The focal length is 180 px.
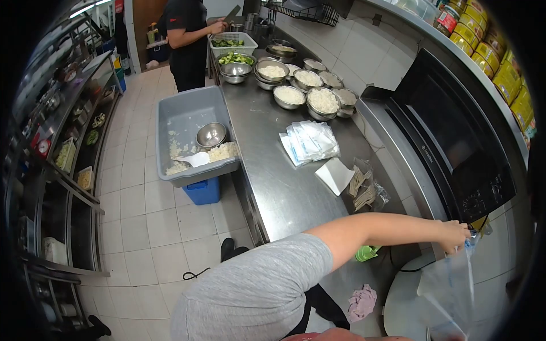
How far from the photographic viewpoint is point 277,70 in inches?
32.46

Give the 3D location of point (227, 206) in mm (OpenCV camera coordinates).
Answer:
(-356, 280, 1316)

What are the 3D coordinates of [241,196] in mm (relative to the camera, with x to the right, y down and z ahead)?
(-222, 188, 1232)

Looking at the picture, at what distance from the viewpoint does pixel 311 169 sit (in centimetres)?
69.1

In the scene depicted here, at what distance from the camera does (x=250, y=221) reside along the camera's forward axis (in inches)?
46.58

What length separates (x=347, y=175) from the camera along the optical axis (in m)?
0.69

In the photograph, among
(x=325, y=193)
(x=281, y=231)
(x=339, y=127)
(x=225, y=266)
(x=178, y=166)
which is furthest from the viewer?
(x=339, y=127)

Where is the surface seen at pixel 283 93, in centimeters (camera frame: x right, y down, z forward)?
(5.0, -37.6, 80.6)

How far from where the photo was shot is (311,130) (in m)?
0.71

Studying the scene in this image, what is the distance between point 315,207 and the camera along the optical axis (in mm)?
603

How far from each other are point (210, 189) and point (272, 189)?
0.64 metres

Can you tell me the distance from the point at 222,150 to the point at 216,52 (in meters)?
0.77

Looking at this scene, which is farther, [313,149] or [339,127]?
[339,127]

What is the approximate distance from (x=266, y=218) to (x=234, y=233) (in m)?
0.78

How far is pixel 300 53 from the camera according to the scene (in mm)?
1143

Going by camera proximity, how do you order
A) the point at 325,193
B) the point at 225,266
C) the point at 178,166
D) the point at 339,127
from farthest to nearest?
the point at 339,127
the point at 178,166
the point at 325,193
the point at 225,266

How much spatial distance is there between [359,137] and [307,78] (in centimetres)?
43.9

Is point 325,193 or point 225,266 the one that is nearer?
point 225,266

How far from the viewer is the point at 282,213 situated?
1.870 ft

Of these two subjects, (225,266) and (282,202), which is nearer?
(225,266)

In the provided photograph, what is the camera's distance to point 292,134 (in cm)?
70.9

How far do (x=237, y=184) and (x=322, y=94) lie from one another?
876 millimetres

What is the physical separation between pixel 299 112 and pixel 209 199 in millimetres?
865
